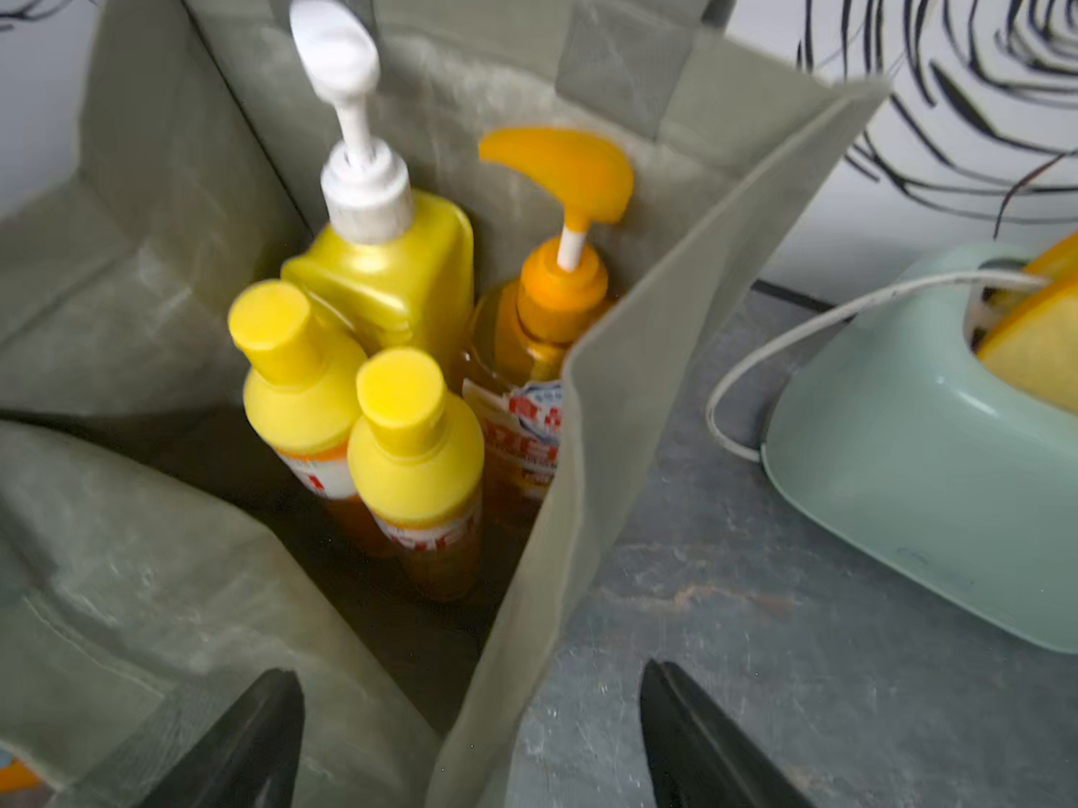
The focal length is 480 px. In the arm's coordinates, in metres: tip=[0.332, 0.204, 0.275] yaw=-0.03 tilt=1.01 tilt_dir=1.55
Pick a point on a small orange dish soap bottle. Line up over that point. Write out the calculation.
Small orange dish soap bottle: pixel (530, 318)
Going straight down, the gripper lands at: (473, 692)
Error right in the picture ≈ 0.022 m
Error up in the picture ≈ 0.128 m
Picture right, in the arm's axes = (cos(yaw), sin(yaw)) = (cos(-0.03), sin(-0.03)) = (1.000, -0.030)
Picture up, in the arm's axes = (-sin(yaw), cos(yaw)) = (0.030, 1.000)
Move = error right × picture right + error up × picture up = 0.022 × (1.000, -0.030) + 0.128 × (0.030, 1.000) = (0.026, 0.127) m
Goal = tip + move = (0.332, 0.204) + (0.026, 0.127) = (0.358, 0.331) m
Distance to move = √(0.026² + 0.127²) = 0.130 m
Lined up before moving (within 0.02 m)? 0.130 ≥ 0.02, so no
